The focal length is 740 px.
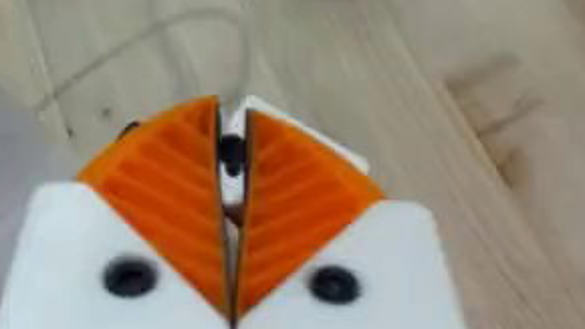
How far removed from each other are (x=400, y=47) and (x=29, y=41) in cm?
25.2

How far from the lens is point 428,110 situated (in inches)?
17.95

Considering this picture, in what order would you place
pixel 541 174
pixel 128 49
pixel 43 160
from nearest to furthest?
pixel 43 160, pixel 541 174, pixel 128 49

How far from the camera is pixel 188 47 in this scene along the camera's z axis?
0.482 m

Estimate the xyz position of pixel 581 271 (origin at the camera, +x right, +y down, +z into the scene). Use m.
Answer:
(0.153, 0.056, 0.422)

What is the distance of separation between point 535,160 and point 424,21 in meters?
0.108

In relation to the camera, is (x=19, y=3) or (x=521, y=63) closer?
(x=521, y=63)

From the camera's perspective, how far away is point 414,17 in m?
0.476

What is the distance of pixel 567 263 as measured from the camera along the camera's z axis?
424 millimetres

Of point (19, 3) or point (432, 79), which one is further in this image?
point (19, 3)

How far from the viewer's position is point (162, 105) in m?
0.470

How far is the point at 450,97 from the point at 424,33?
0.046 m

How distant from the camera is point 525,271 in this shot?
1.391 ft

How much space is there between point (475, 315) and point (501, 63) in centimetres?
15.1

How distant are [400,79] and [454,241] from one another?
10.2cm

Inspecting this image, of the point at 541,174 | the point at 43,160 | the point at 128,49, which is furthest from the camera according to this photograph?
the point at 128,49

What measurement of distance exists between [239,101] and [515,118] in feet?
0.543

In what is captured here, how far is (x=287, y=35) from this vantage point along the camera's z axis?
1.569 feet

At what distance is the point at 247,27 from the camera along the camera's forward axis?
48.3 centimetres

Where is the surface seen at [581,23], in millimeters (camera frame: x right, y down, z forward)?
(176, -88, 466)

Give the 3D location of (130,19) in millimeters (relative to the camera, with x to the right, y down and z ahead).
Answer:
(-111, -99, 492)

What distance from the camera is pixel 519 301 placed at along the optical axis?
0.420 metres
